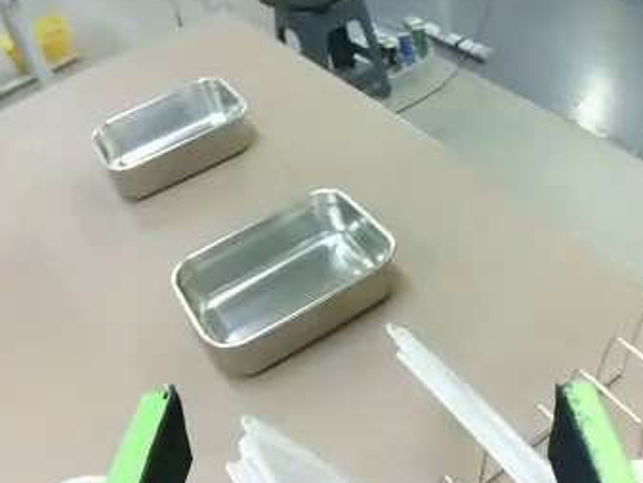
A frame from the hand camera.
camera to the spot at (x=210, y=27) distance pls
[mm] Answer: 1125 mm or so.
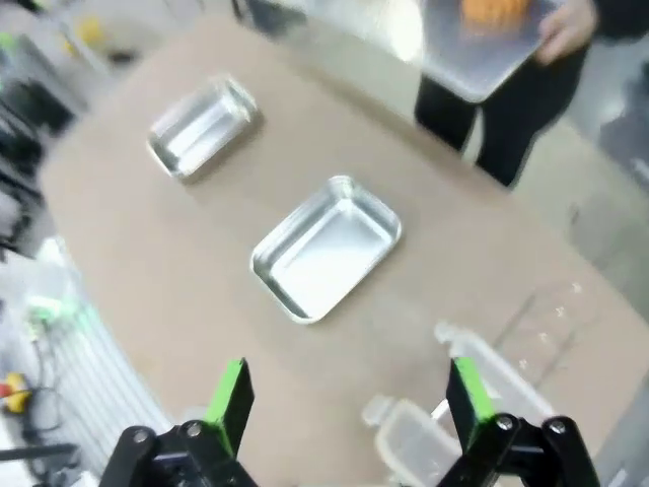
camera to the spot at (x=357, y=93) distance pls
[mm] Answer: 588 mm or so.
